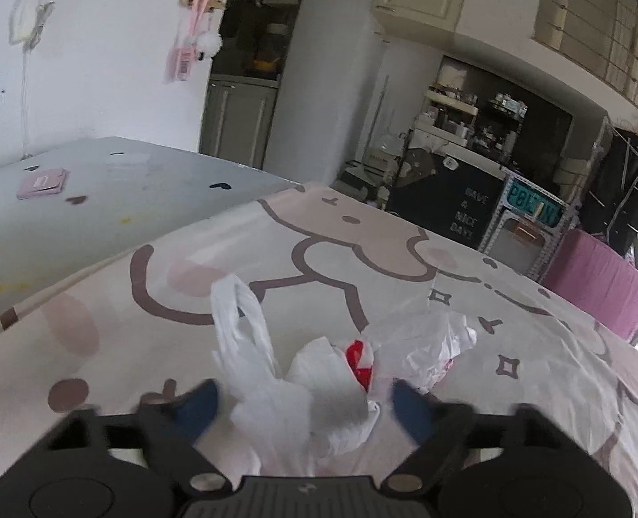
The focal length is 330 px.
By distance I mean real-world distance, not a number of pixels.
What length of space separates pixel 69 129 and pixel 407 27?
1.86 meters

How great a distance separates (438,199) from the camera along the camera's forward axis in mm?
1860

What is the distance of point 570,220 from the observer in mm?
1475

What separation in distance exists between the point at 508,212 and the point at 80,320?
1.91 meters

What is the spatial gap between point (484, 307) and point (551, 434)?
0.28m

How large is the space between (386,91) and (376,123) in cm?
24.4

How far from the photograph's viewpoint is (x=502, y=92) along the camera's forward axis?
1746 mm

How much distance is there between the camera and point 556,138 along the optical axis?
1699 millimetres

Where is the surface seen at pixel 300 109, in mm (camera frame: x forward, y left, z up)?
(1892, 104, 916)

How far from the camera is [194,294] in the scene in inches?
8.64

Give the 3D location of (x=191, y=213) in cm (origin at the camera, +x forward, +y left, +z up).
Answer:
(34.6, 13.8, 5.3)

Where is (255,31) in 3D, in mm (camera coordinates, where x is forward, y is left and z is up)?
(1881, 409, 1586)

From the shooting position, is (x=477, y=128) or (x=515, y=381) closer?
(x=515, y=381)

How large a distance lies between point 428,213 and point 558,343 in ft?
5.57

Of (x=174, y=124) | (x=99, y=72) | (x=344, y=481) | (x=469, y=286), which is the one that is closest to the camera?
(x=344, y=481)

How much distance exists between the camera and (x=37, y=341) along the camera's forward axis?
0.13 meters

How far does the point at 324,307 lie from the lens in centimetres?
24.8

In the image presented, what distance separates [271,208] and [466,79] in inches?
82.76

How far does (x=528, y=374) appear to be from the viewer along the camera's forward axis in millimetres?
239

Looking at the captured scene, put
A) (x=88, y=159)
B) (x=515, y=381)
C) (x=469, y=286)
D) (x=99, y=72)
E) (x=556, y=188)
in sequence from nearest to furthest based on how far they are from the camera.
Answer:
(x=515, y=381) → (x=469, y=286) → (x=88, y=159) → (x=99, y=72) → (x=556, y=188)

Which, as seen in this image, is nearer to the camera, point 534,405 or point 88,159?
point 534,405

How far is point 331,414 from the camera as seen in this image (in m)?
0.12

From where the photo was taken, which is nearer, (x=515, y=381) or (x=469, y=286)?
(x=515, y=381)
